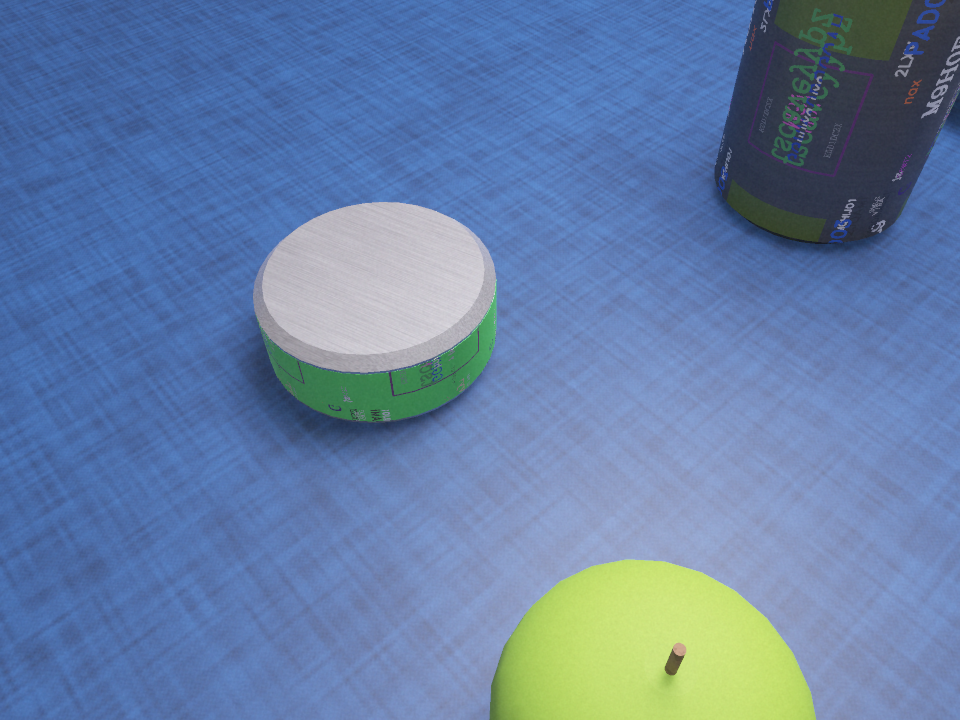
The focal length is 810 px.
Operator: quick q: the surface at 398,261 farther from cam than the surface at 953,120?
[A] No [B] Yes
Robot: A
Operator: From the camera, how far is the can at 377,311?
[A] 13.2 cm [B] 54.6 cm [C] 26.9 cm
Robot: C
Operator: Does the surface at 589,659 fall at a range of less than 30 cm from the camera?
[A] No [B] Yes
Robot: B
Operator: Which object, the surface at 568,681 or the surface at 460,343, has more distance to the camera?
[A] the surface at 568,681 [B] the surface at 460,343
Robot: B
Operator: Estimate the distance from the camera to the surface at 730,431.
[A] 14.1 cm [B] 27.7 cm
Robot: B
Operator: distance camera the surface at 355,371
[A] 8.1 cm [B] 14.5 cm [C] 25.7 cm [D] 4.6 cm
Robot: C
